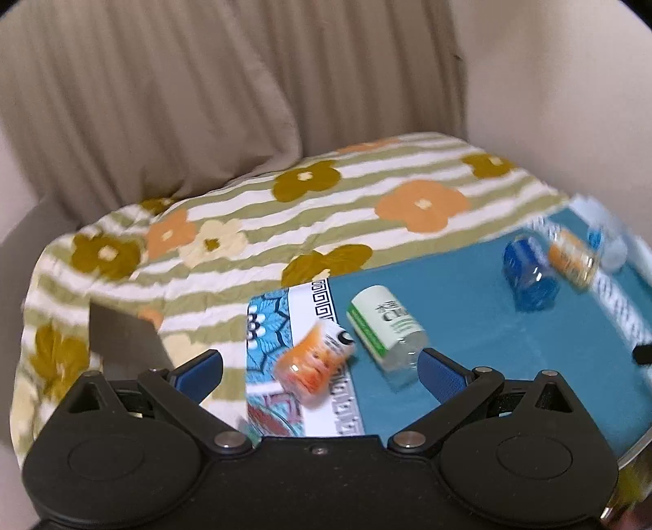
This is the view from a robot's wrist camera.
> What's the camera depth reading for the spot at x=274, y=223? Spell it out.
Ninety-eight centimetres.
> The spot at x=393, y=188 or the spot at x=229, y=149: which one is farther away from the camera?
The spot at x=229, y=149.
> When you look at this picture and think about how far things are from the camera, which would you say is nearer, the spot at x=121, y=224 or the spot at x=362, y=116?
The spot at x=121, y=224.
> Less than 80 centimetres from the camera: is that where the spot at x=410, y=133 is?
No.
